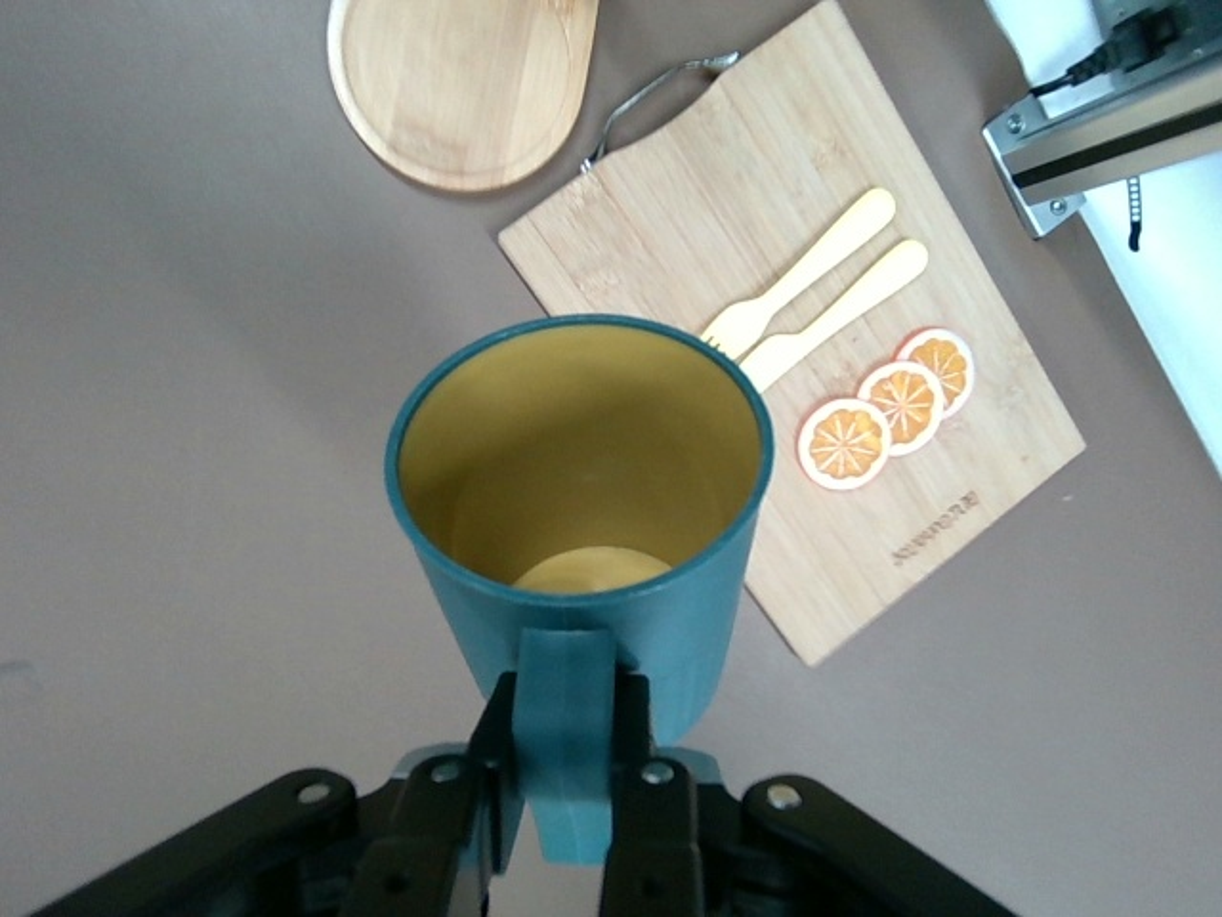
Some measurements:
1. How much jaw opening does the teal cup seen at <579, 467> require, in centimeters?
Close to 7.1 cm.
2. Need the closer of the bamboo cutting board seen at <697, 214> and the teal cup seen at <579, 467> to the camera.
The teal cup is the nearer one.
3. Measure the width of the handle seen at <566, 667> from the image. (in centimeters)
Roughly 1.7 cm.
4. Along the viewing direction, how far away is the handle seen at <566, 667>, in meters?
The camera is 0.137 m from the handle seen at <566, 667>.
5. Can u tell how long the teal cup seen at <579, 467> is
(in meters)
About 0.110 m.
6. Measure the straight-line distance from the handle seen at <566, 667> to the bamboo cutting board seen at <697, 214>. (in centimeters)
About 34.5 cm apart.
